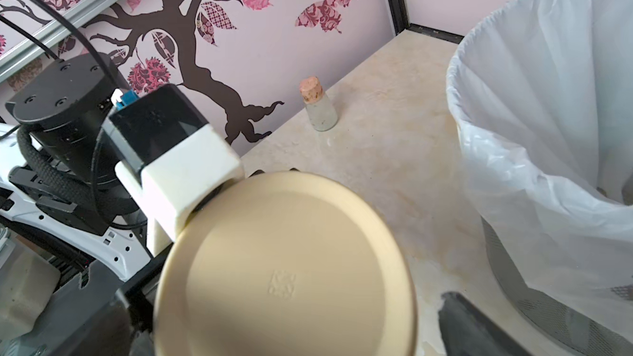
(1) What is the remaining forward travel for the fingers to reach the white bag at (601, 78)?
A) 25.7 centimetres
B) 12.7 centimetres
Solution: A)
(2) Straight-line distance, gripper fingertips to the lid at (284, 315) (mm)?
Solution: 2 millimetres.
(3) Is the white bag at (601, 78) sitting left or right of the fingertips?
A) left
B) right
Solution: B)
